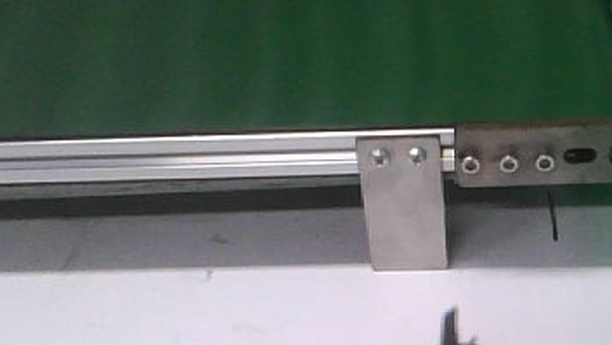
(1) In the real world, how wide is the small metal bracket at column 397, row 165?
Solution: About 32 mm, judging by the image.
